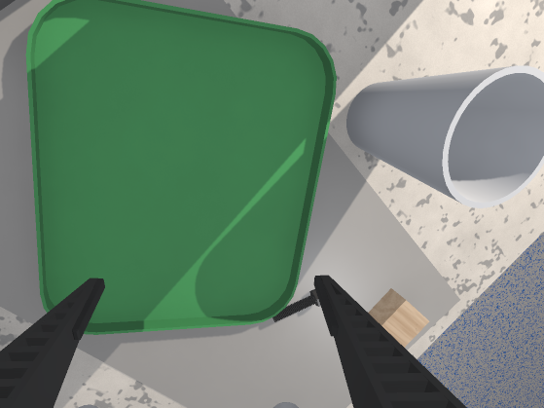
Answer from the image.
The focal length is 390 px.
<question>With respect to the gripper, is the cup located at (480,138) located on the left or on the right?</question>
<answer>Right</answer>
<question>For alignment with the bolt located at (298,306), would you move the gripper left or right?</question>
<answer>Right</answer>
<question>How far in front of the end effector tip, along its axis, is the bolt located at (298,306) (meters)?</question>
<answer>Around 0.124 meters</answer>
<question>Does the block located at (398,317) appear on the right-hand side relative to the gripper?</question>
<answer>Yes</answer>
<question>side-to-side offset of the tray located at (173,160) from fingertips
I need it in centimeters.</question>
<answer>2.7 centimeters left</answer>
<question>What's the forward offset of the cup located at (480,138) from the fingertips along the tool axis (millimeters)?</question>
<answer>Around 104 millimeters</answer>
